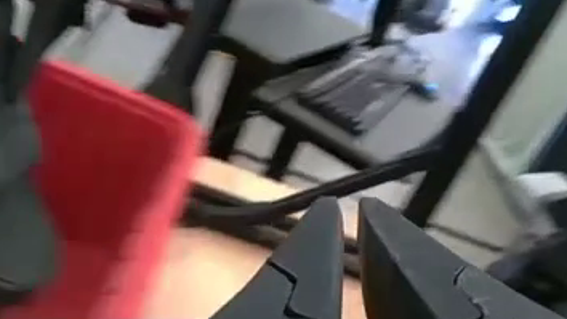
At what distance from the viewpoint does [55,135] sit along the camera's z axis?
544mm

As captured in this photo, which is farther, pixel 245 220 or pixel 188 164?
pixel 245 220

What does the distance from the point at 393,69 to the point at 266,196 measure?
774 mm

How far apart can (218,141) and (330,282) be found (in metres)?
1.07

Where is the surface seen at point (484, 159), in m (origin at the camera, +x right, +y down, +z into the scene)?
(1.590, -0.003, 4.048)

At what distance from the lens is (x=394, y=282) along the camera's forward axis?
0.08 metres

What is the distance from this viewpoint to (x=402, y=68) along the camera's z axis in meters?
1.52

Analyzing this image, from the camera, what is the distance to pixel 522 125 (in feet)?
12.43

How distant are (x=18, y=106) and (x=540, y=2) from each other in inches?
21.11

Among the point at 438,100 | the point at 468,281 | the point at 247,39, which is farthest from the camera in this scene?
the point at 438,100

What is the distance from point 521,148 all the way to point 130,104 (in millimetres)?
3738

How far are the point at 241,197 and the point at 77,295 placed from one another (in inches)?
11.90

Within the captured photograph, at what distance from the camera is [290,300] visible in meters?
0.07

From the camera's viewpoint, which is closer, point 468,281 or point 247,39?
point 468,281

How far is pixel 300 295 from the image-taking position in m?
0.07

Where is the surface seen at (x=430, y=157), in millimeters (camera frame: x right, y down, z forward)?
(192, -3, 673)

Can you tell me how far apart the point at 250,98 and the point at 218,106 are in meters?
0.09

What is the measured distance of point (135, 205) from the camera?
581 mm

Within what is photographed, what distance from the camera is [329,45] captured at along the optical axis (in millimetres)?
1246

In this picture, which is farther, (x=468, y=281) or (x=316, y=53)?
(x=316, y=53)

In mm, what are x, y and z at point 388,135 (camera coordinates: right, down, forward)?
(222, -52, 1087)

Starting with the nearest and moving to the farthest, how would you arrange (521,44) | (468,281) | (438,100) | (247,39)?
(468,281) < (521,44) < (247,39) < (438,100)

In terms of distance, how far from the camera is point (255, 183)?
87.3cm
